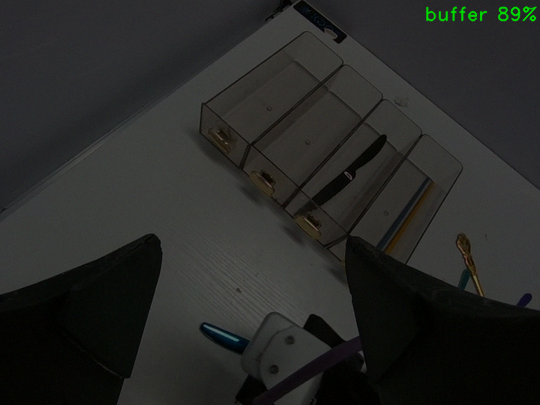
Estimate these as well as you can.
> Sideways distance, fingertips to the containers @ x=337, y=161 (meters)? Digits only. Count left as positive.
-0.116
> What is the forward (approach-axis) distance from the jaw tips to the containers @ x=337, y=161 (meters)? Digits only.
0.291
